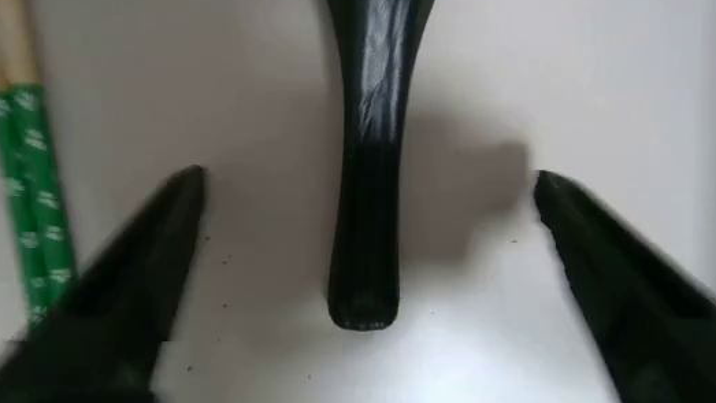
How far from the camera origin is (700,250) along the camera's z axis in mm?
156

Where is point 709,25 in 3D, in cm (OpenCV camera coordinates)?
(10.9, -5.5, 14.2)

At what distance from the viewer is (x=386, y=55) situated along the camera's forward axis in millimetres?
117

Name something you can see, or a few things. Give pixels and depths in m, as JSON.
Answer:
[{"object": "chopsticks", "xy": [17, 125], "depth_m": 0.124}, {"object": "black spoon", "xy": [371, 98], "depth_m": 0.120}]

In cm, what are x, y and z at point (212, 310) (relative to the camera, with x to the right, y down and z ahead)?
(-4.7, 3.5, 14.4)

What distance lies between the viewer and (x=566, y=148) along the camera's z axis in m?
0.14

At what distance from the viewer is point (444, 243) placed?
147 millimetres

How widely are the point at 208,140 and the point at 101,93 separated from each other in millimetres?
34

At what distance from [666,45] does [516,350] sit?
0.11m

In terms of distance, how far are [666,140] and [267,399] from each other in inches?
6.15

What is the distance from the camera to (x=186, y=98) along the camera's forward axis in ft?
0.43

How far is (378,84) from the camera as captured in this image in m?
0.12

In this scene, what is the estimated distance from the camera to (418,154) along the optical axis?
5.52 inches

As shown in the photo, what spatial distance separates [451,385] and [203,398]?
85mm

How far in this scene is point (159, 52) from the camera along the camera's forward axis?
0.13 m
